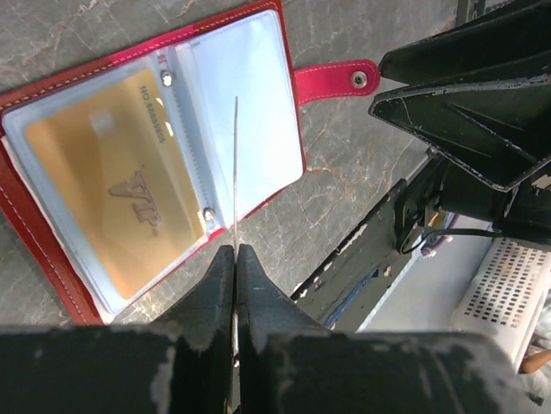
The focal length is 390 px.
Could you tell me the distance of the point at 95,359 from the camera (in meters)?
0.031

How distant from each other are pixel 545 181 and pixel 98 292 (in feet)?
0.725

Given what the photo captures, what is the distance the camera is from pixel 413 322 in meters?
0.557

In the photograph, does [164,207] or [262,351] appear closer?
[262,351]

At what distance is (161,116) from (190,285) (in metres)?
0.097

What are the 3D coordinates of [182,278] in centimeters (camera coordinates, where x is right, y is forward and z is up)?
(-5.0, 20.5, -3.8)

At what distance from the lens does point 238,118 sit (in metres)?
0.190

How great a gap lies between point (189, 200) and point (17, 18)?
9.7 centimetres

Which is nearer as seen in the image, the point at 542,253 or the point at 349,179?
the point at 349,179

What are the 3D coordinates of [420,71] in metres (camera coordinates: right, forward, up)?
(0.082, 0.228, 0.077)

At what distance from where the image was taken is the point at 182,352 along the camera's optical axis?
0.039 m

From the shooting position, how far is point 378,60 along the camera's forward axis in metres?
0.298

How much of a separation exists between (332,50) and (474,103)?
0.098 metres

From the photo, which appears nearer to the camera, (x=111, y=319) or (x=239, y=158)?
(x=111, y=319)

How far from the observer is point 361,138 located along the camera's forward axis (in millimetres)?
310

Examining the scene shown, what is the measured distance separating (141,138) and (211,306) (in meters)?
0.092

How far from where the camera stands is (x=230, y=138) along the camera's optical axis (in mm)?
190

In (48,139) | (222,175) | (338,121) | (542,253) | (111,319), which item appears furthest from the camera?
(542,253)

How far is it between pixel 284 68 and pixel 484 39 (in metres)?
0.103

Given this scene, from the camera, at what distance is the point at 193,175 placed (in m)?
0.181

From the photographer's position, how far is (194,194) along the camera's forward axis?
0.184m

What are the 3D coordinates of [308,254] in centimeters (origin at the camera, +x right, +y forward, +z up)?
(2.4, 29.7, -3.6)

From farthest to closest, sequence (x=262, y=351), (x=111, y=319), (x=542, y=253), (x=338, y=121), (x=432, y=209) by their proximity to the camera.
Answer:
1. (x=542, y=253)
2. (x=432, y=209)
3. (x=338, y=121)
4. (x=111, y=319)
5. (x=262, y=351)
